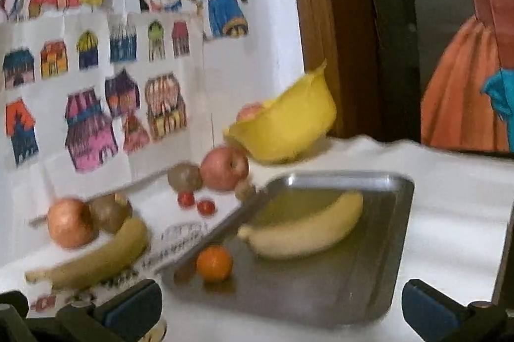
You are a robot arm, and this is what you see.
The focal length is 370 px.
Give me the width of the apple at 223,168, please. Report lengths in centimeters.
7.2

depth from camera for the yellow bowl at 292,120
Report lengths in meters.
0.575

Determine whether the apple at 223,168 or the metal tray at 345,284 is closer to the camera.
metal tray

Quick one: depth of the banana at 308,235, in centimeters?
36.2

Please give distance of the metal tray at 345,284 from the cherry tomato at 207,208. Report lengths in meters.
0.229

